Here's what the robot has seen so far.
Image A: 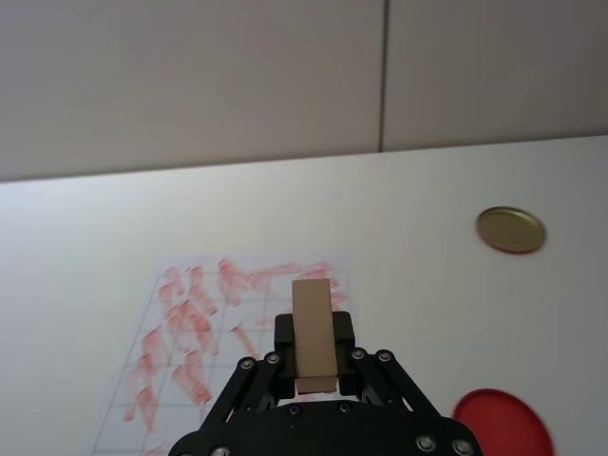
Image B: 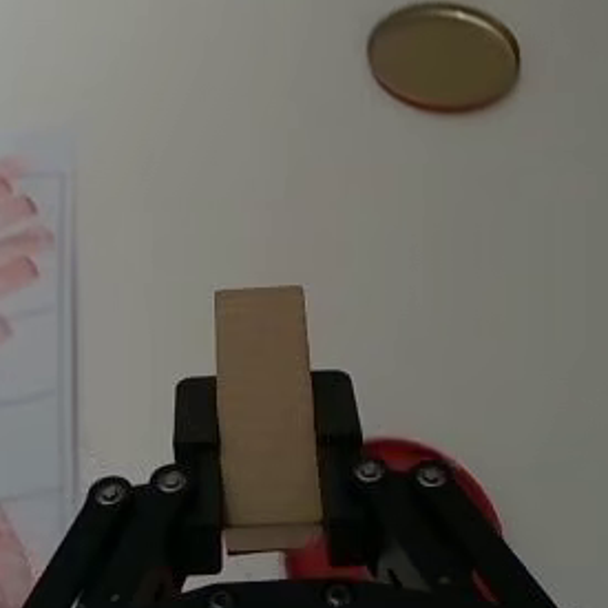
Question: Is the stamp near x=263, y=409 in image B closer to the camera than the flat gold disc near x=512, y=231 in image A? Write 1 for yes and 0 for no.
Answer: 1

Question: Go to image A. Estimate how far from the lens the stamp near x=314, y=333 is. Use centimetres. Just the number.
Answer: 16.2

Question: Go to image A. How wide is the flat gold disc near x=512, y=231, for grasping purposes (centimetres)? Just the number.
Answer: 6.7

